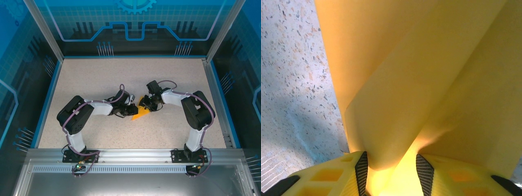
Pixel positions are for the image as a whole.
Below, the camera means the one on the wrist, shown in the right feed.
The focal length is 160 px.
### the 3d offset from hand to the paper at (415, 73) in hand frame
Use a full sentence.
Seen from the gripper's frame, the fingertips reach the paper at (415, 73) by moving 0.9 cm right, 5.2 cm up and 0.3 cm back.

